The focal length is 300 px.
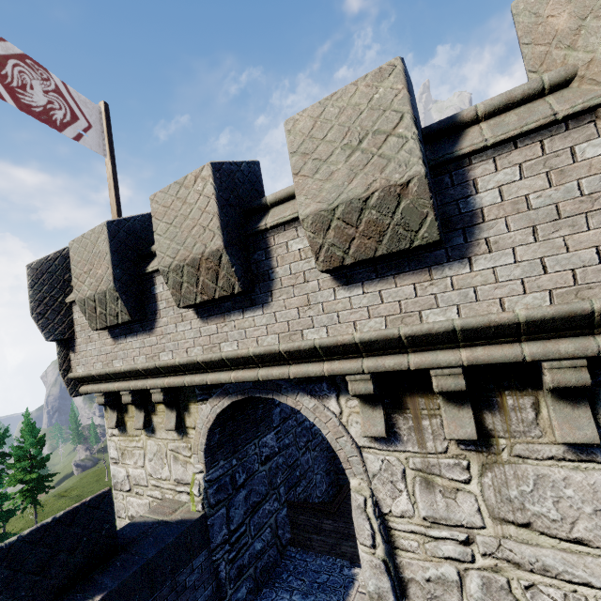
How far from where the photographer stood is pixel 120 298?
17.2ft

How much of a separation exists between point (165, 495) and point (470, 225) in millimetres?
7153

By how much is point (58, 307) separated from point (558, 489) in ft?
29.9

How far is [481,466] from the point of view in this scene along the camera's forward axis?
3404mm

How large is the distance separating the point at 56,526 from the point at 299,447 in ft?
26.1

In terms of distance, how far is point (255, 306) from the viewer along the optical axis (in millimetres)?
4328

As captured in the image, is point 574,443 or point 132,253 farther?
point 132,253

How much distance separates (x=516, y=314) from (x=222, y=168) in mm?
3929

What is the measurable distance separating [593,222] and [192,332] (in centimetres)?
505

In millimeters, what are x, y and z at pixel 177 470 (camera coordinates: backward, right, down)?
(-5902, -2407, 3329)

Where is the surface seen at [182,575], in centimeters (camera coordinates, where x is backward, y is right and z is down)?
(-479, -188, 437)

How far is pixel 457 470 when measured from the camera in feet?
11.5

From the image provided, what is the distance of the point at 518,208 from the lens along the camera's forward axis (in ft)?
9.25

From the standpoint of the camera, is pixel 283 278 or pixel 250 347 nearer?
pixel 283 278

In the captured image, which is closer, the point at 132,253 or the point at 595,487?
the point at 595,487

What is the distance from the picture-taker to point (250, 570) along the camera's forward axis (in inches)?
233

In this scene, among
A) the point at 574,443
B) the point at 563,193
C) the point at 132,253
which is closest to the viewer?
the point at 563,193

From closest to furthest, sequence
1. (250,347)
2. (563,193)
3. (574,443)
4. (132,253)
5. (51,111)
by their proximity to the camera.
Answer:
(563,193) < (574,443) < (250,347) < (132,253) < (51,111)

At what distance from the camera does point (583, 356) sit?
8.76 feet

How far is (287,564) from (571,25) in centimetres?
951

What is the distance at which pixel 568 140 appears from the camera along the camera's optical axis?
104 inches

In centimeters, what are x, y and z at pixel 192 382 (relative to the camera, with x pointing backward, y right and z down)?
(-507, -182, 139)

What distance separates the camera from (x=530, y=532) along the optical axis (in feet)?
10.5
